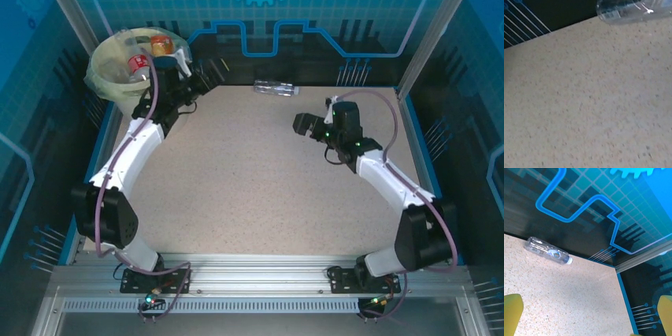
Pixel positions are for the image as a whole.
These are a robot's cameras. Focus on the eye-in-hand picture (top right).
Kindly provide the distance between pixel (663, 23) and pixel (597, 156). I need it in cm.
21.3 cm
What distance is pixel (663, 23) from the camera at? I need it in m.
0.412 m
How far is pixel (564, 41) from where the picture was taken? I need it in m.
0.537 m
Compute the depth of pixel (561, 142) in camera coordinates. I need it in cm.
41.2 cm
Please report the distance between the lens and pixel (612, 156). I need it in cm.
34.6 cm
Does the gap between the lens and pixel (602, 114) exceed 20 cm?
yes
